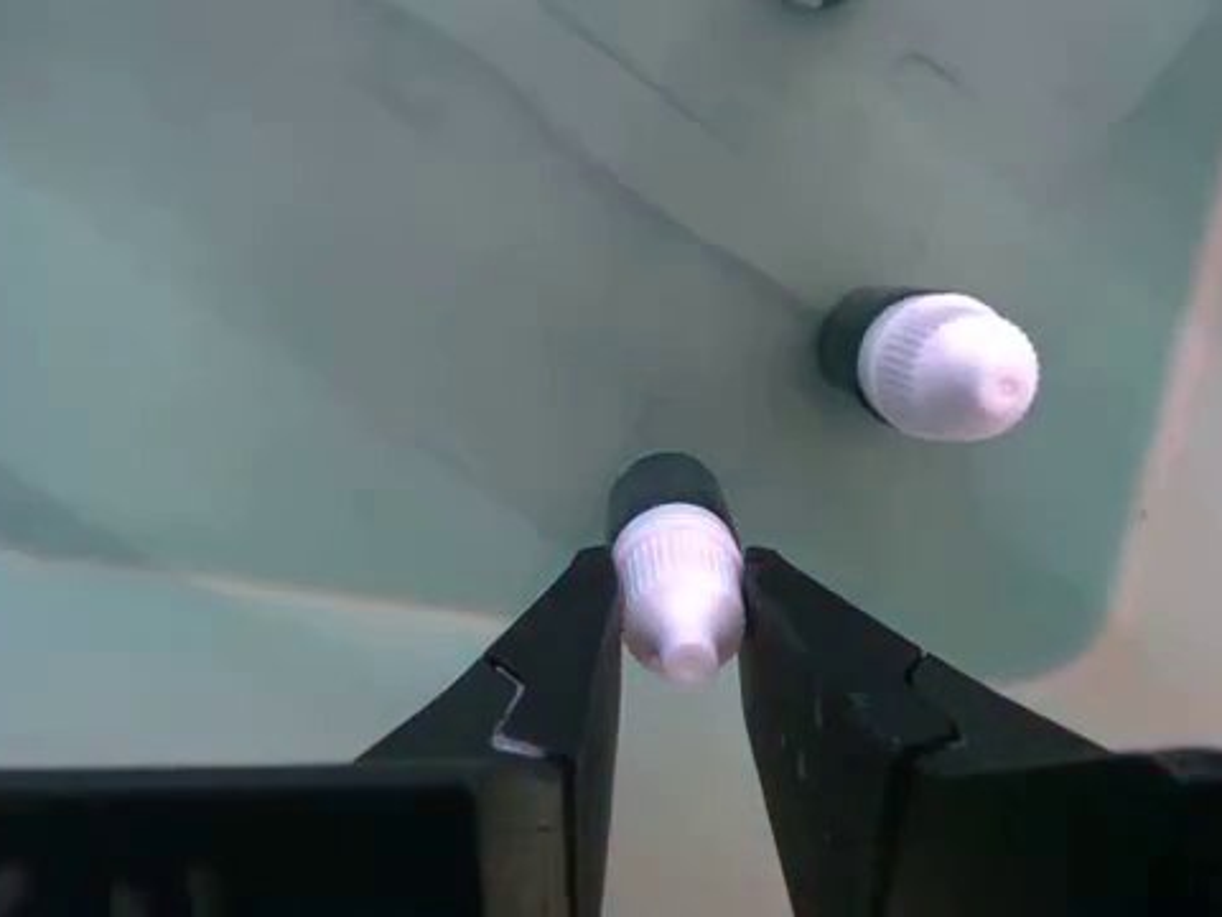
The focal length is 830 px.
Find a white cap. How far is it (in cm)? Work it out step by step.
Location: (950, 357)
Opposite edges: (859, 368), (1037, 368)
Size in the image = 1037 - 859 = 178 px
Physical size ~ 2.1 cm
Distance = focal length * physical size / size in the image = 830 * 2.1 / 178 = 9.8 cm
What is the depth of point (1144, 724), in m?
0.144
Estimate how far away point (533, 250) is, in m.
0.134
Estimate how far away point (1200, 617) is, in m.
0.140
